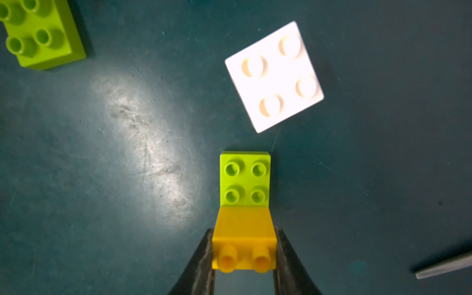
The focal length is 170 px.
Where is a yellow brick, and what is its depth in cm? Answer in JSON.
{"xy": [244, 239], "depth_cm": 7.9}
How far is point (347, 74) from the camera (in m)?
0.109
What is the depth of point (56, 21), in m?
0.091
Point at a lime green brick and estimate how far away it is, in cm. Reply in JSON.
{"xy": [244, 167], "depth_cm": 10.4}
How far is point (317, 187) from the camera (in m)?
0.119
